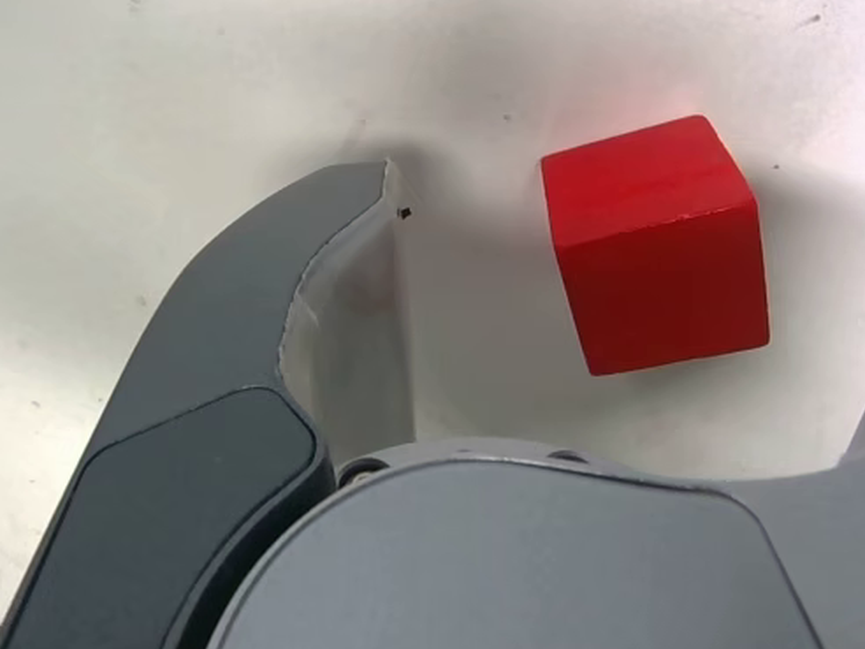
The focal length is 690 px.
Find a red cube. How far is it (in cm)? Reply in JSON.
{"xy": [653, 206], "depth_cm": 14.1}
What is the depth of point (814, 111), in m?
0.161
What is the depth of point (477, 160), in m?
0.178
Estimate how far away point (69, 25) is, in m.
0.169
